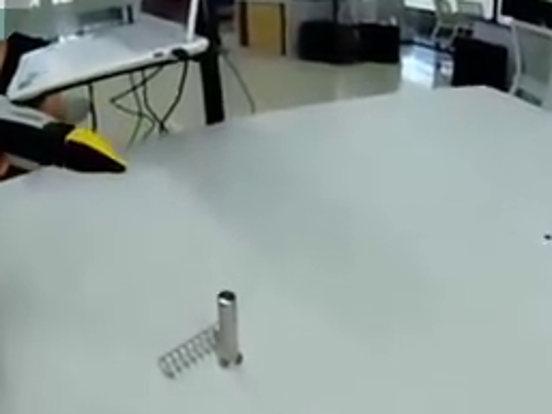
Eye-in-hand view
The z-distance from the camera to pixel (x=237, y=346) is 11.1 inches.
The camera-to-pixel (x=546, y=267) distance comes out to 15.7 inches.
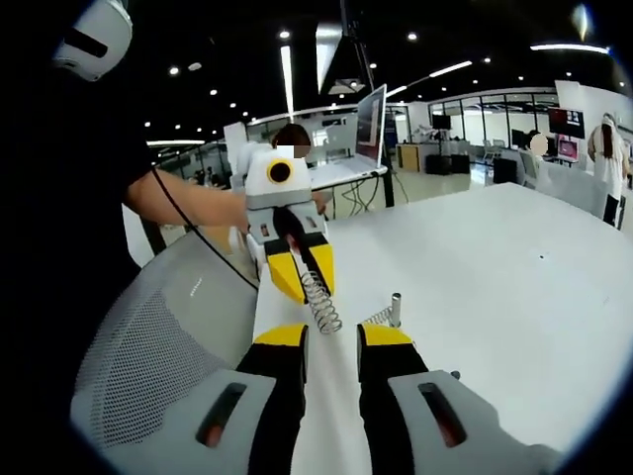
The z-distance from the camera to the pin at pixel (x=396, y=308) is 9.6 inches.
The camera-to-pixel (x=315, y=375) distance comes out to 8.4 inches.
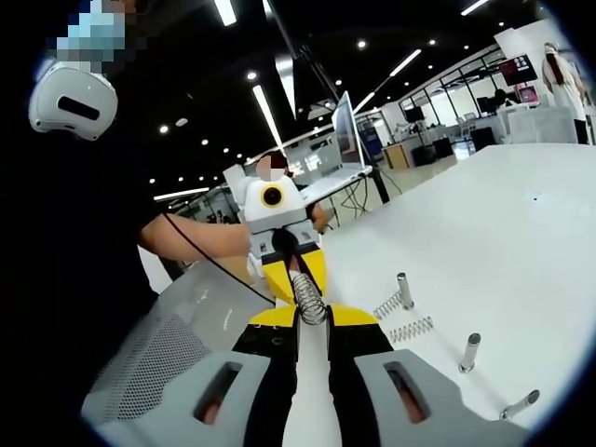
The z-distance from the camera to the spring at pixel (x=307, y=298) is 4.8 inches.
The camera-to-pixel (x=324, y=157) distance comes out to 202.5 inches.
